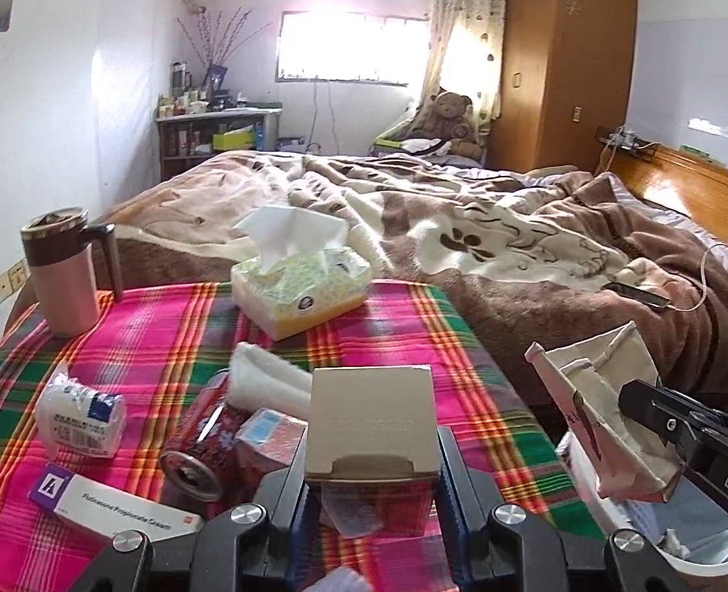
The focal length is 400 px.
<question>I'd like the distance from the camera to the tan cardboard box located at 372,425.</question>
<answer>9.1 cm</answer>
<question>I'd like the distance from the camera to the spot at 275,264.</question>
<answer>40.8 cm</answer>
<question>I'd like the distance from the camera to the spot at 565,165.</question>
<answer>191.5 cm</answer>
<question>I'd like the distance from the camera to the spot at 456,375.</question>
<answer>36.7 cm</answer>
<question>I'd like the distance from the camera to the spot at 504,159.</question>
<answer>234.6 cm</answer>
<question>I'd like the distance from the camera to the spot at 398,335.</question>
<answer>42.2 cm</answer>
